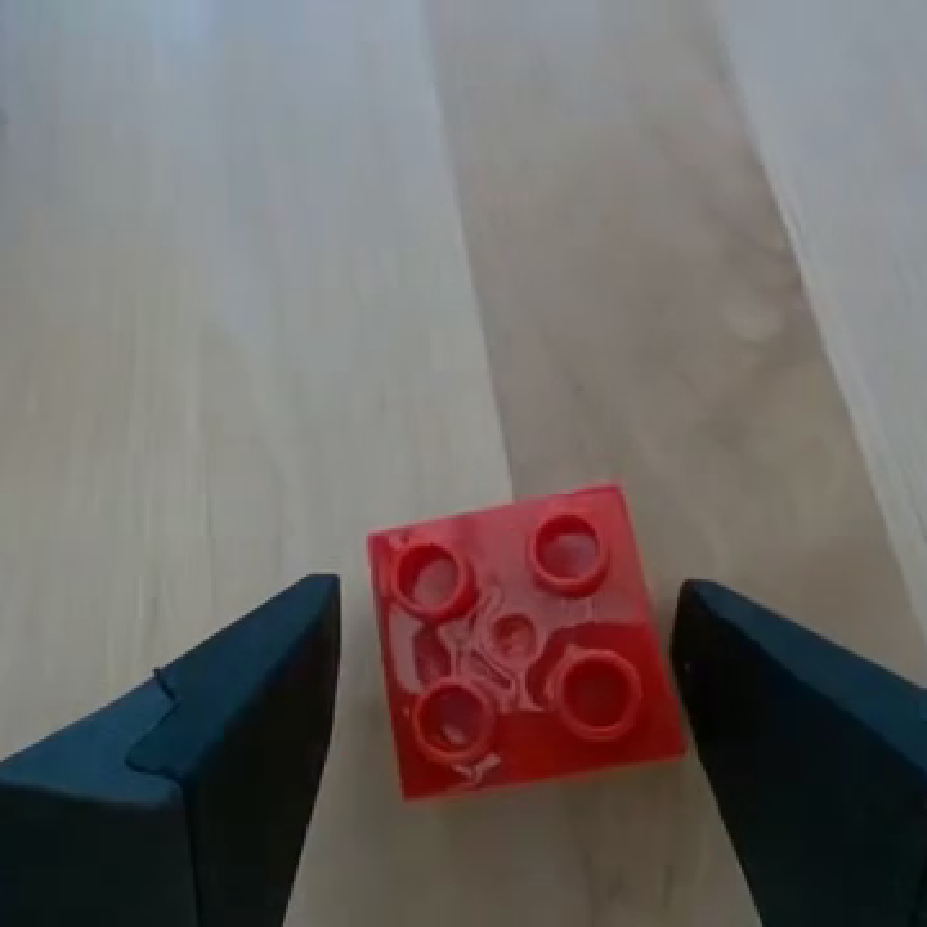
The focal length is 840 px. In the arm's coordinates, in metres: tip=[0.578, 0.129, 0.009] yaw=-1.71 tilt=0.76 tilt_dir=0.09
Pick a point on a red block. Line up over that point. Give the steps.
Red block: pixel (529, 696)
Where the gripper would land: (515, 616)
Gap right in the image ~ 0.003 m
Gap up in the image ~ -0.012 m
Image right, in the arm's axes = (cos(yaw), sin(yaw)) = (cos(-1.71), sin(-1.71)) = (-0.139, -0.990)
Image up, in the arm's axes = (-sin(yaw), cos(yaw)) = (0.990, -0.139)
Move = gap right * image right + gap up * image up = 0.003 * (-0.139, -0.990) + (-0.012) * (0.990, -0.139) = (-0.012, -0.001) m
New position = tip + move = (0.578, 0.129) + (-0.012, -0.001) = (0.566, 0.128) m
Distance to move = sqrt((-0.012)**2 + (-0.001)**2) = 0.012 m
Lined up already (within 0.02 m)? 0.012 < 0.02, so yes
